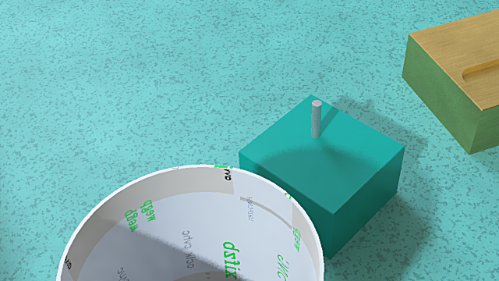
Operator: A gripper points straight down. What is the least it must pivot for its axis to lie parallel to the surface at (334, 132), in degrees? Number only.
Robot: 90
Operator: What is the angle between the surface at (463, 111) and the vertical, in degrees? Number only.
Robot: 0
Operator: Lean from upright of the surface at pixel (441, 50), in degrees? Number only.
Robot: 90
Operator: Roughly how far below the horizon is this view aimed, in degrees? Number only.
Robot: 46
